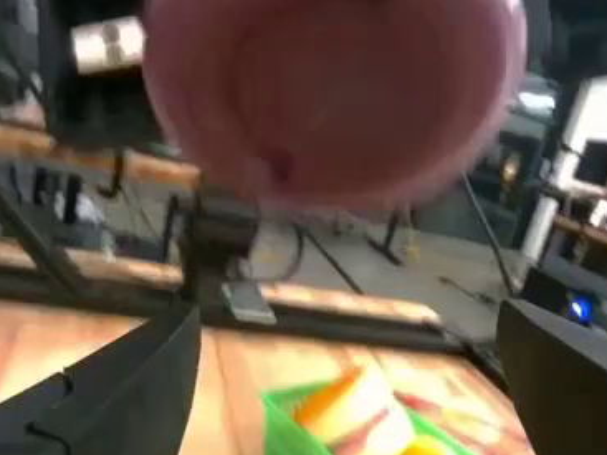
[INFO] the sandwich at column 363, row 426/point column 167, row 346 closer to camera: Point column 167, row 346.
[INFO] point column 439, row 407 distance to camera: 53.7 cm.
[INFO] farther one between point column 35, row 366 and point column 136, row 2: Point column 35, row 366.
